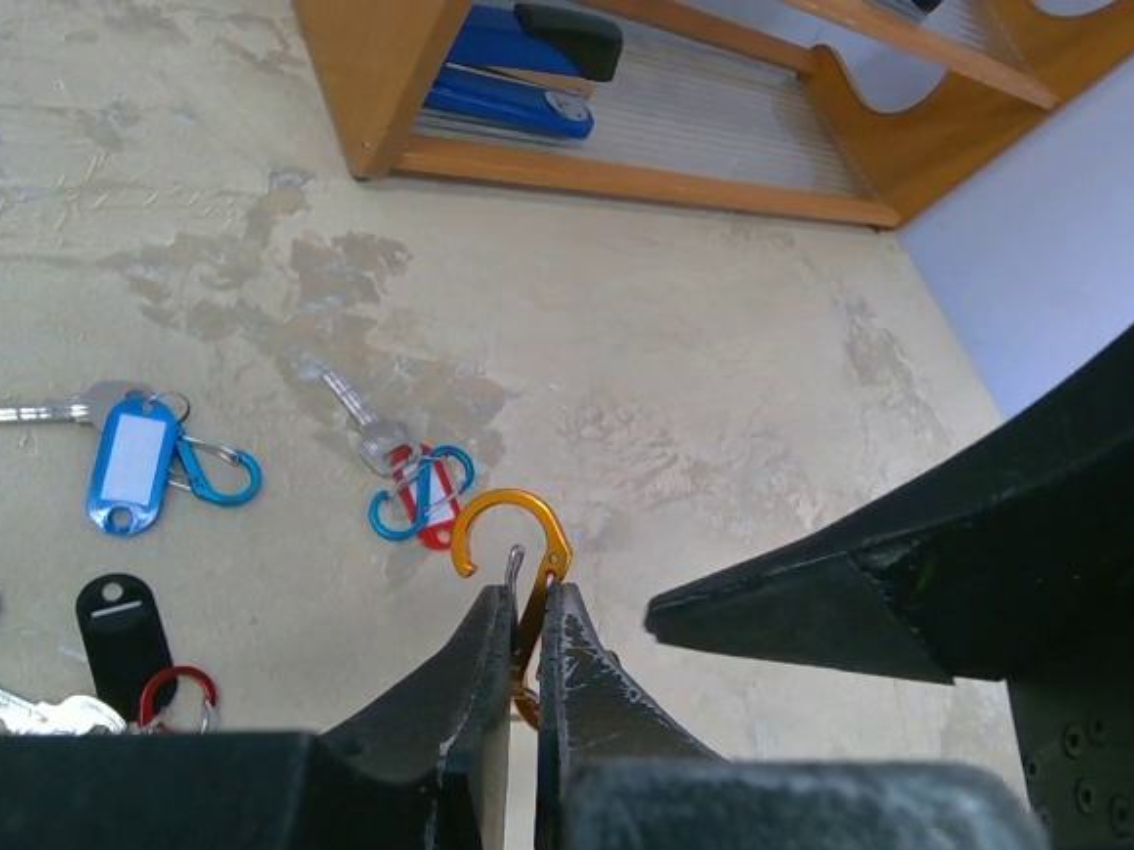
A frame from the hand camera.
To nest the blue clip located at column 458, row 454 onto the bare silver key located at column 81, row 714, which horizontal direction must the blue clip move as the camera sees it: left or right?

Left.

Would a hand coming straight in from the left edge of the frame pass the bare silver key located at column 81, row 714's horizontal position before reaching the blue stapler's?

Yes.

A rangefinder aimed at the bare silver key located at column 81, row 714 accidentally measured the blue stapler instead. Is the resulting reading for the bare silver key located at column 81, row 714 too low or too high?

Too high.

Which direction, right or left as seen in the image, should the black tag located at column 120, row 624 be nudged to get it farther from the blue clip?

Left.

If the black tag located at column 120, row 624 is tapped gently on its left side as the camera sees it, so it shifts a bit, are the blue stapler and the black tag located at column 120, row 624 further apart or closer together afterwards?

Closer together.

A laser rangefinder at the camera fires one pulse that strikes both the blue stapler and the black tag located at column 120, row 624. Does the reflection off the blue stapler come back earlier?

No.

